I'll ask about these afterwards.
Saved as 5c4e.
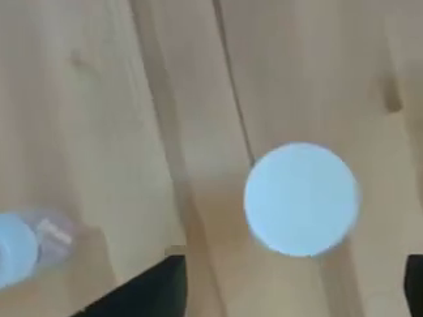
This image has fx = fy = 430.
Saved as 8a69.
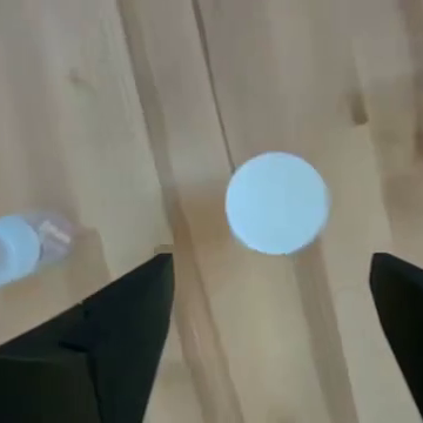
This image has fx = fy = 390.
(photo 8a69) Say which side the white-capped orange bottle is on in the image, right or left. right
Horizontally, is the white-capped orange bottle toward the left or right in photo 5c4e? right
